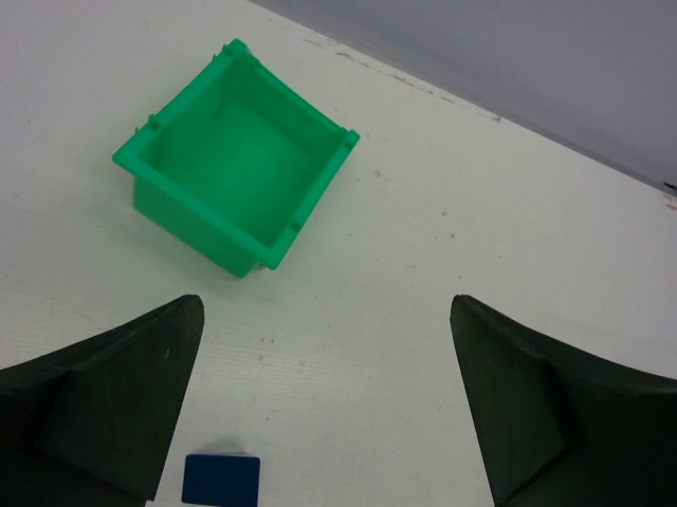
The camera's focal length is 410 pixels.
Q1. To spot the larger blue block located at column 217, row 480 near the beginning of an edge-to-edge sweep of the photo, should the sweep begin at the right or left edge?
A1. left

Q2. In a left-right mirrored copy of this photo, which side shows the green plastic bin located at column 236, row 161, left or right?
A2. right

